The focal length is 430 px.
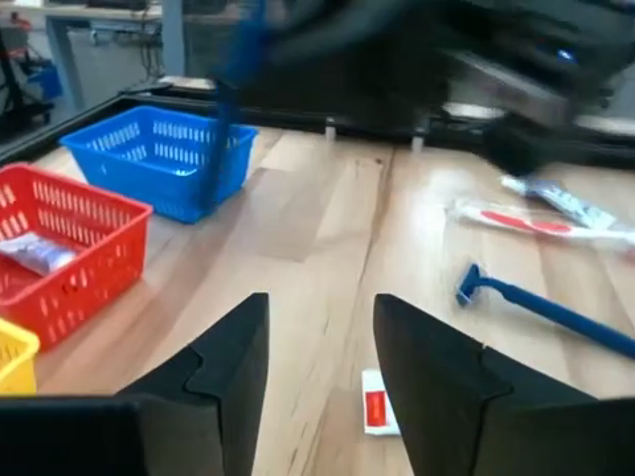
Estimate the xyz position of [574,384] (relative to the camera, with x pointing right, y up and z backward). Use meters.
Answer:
(0.150, -0.086, -0.260)

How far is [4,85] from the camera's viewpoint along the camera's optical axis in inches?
101.13

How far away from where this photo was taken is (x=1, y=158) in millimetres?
432

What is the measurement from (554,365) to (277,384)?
17.0cm

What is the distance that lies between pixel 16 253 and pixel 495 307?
1.152 ft

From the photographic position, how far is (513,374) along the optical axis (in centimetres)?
6.6

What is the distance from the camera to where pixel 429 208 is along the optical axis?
16.51 inches

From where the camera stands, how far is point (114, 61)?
11.947ft

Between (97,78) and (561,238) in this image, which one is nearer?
(561,238)

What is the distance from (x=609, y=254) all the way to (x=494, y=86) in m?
0.287

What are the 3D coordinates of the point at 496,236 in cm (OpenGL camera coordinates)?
(15.6, 0.2, -38.6)

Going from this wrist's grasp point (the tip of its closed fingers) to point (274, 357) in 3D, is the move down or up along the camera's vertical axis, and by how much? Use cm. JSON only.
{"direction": "down", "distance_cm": 5.3}

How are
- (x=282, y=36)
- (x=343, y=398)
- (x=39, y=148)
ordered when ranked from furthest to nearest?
1. (x=39, y=148)
2. (x=343, y=398)
3. (x=282, y=36)

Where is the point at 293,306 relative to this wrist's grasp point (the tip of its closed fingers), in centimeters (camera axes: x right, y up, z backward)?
(-1.9, -2.7, -18.9)

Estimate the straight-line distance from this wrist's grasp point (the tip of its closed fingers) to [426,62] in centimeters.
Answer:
10.8

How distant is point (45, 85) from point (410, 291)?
3.460 m

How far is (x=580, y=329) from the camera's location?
0.286 m

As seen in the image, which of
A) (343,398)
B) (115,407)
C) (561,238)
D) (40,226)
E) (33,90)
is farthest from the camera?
(33,90)

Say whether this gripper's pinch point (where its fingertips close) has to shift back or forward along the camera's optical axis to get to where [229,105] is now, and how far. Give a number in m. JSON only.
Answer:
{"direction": "forward", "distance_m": 0.054}

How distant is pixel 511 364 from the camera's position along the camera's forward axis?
7.0 centimetres

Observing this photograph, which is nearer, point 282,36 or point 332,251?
point 282,36

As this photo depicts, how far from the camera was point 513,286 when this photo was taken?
30.5 centimetres

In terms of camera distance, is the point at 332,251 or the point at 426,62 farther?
the point at 332,251

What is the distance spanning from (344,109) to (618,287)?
0.284 meters

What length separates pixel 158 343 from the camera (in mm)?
264

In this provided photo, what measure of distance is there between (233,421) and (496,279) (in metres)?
0.279

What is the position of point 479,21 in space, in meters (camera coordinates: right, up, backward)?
(0.057, 0.076, -0.155)
